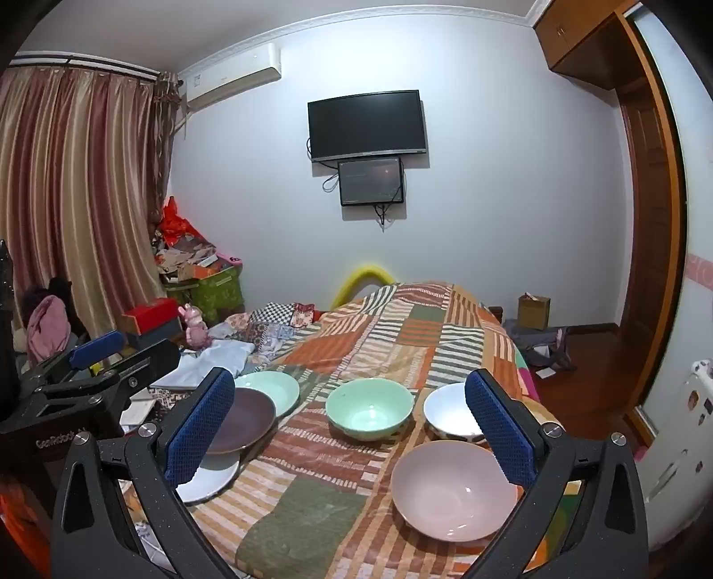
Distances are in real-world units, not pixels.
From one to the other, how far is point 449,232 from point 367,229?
1.724 ft

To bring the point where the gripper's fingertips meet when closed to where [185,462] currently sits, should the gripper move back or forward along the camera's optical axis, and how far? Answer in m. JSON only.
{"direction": "back", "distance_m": 0.063}

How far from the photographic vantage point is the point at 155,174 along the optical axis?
1.655 m

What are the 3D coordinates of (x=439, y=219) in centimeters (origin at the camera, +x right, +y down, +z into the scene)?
(56.5, -47.4, 161.0)

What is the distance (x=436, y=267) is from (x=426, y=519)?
63.46 inches

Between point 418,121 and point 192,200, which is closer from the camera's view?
point 418,121

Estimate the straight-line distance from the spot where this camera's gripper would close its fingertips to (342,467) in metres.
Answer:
0.290

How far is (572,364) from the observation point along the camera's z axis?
123.7 cm

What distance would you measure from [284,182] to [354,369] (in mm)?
1524

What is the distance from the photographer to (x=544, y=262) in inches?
59.92

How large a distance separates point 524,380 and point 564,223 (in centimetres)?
150.6

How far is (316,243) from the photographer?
6.010ft

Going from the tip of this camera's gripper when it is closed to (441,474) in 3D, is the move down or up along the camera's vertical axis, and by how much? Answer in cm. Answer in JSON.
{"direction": "down", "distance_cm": 19.7}

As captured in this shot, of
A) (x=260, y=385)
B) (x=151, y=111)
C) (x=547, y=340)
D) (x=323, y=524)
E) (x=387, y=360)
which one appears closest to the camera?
(x=323, y=524)

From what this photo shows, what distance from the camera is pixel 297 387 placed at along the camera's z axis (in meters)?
0.550

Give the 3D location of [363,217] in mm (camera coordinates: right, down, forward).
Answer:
(98, -502, 1712)

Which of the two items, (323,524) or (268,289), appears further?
(268,289)

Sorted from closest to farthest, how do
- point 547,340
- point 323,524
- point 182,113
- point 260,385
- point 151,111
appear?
point 323,524 < point 260,385 < point 547,340 < point 151,111 < point 182,113

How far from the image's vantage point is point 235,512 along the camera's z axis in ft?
0.819

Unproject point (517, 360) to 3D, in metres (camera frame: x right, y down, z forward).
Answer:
(0.450, 0.173, 0.620)

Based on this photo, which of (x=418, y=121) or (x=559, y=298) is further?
(x=559, y=298)

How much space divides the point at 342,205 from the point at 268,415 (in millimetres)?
1463

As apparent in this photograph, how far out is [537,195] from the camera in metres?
1.398

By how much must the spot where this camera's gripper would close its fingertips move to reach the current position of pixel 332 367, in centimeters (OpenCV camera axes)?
(-3.9, 13.5, 51.9)

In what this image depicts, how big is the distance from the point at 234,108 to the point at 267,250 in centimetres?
118.2

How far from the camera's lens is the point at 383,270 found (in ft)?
5.850

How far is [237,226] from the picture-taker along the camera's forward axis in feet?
6.290
